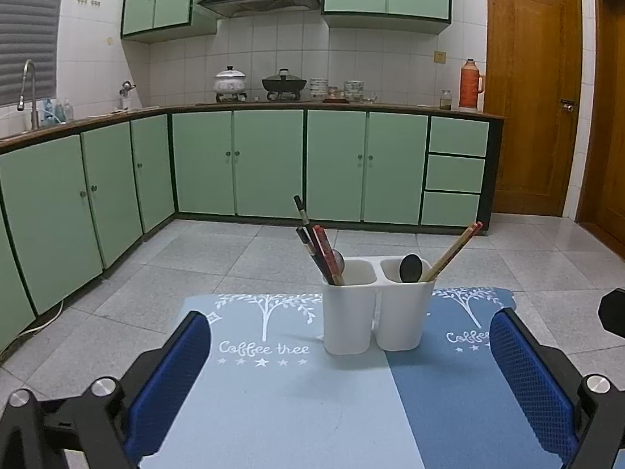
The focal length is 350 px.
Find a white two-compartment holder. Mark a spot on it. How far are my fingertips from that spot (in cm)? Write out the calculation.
Where the fingertips would meet: at (348, 302), depth ≈ 13.1 cm
White two-compartment holder: at (354, 308), depth ≈ 43.0 cm
Ahead = object depth - fingertip depth = 43.0 - 13.1 = 29.9 cm
Right of the fingertips ≈ 0.7 cm
Down from the fingertips ≈ 8.7 cm
Straight-line distance = √(ahead² + right² + down²) = √(29.9² + 0.7² + 8.7²) = 31.1 cm
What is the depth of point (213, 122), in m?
2.03
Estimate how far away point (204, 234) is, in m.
2.04
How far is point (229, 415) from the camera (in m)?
0.34
